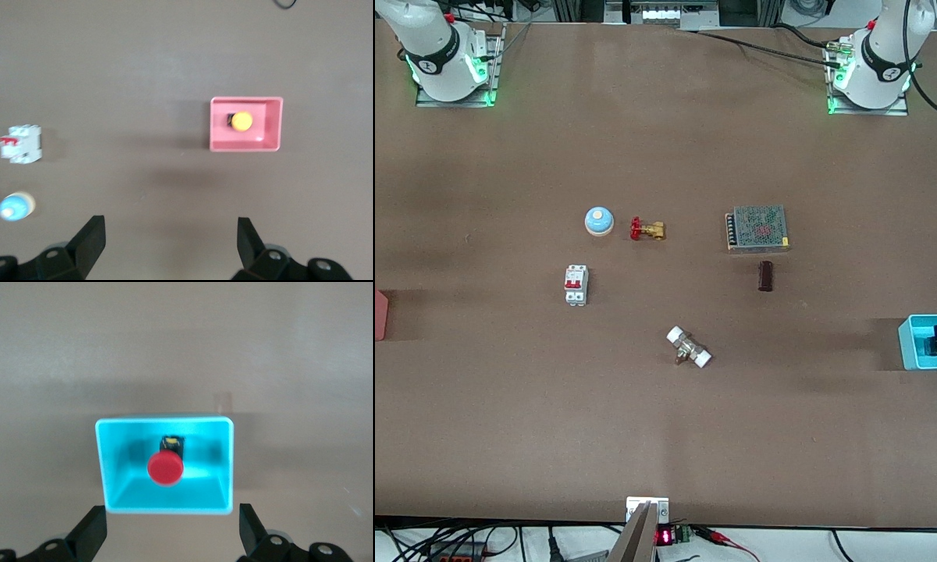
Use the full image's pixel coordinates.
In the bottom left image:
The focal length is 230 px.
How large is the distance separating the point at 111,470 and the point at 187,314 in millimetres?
207

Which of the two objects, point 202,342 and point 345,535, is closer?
point 202,342

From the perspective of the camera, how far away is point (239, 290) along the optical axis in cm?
26.4

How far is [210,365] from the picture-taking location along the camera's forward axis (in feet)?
0.934

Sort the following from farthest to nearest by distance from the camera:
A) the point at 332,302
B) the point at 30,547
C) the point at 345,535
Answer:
the point at 30,547 → the point at 345,535 → the point at 332,302

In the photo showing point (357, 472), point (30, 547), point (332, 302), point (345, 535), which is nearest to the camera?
point (332, 302)

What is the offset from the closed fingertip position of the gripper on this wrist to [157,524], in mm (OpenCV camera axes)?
(-36, 88, 175)

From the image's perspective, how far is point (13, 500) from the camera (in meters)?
0.344

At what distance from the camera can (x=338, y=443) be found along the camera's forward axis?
297 mm

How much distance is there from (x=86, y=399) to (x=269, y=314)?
256 millimetres

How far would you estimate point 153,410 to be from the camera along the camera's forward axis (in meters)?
0.301

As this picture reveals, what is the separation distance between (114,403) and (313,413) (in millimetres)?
262

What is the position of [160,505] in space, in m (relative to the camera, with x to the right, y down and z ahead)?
(-0.033, 0.095, 0.267)

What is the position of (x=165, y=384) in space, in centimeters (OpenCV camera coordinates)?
(-3.0, -5.1, 29.3)

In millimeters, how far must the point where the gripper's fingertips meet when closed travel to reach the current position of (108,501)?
125

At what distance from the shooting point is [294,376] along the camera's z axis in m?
0.282

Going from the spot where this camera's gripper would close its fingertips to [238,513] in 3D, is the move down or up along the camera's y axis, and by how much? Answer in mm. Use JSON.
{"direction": "down", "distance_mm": 67}

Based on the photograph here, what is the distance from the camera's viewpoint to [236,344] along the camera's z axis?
0.910 feet

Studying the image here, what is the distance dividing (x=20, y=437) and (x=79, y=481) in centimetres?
10.4

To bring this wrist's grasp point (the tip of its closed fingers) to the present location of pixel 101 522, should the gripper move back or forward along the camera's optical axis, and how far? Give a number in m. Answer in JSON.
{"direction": "back", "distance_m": 0.019}

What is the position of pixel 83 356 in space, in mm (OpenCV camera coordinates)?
(-136, -88, 291)

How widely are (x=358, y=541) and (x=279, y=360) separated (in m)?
0.288

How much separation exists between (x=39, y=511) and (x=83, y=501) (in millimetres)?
74

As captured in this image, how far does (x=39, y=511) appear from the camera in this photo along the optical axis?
1.135ft

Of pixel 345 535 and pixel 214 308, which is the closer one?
pixel 214 308

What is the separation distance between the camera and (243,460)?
0.310m

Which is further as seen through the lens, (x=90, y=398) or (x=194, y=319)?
(x=90, y=398)
